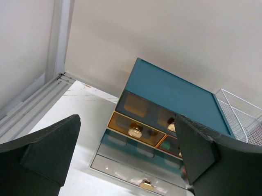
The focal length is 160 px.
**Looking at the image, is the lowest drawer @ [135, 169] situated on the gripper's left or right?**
right

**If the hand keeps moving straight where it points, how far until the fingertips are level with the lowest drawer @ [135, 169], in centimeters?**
6.3 cm

